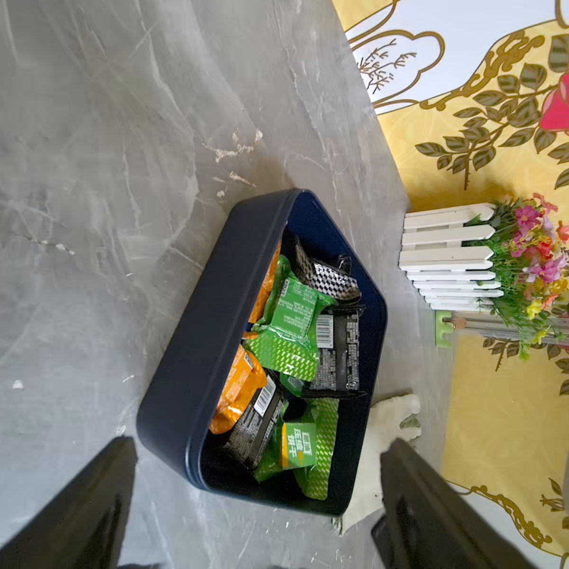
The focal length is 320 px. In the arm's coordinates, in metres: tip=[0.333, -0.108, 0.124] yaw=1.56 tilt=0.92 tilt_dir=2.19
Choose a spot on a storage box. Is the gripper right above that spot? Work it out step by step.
Storage box: pixel (176, 413)
Where the gripper would land: (98, 376)
Error right in the picture ~ 0.024 m
Error up in the picture ~ -0.017 m
Picture right, in the arm's axes = (cos(yaw), sin(yaw)) = (cos(1.56), sin(1.56)) = (0.011, 1.000)
Picture up, in the arm's axes = (-sin(yaw), cos(yaw)) = (-1.000, 0.011)
Move = error right * picture right + error up * picture up = 0.024 * (0.011, 1.000) + (-0.017) * (-1.000, 0.011) = (0.017, 0.024) m
Goal = tip + move = (0.333, -0.108) + (0.017, 0.024) = (0.350, -0.084) m
Length of the move = sqrt(0.017**2 + 0.024**2) = 0.029 m
Lined up (within 0.02 m)? 0.029 >= 0.02, so no
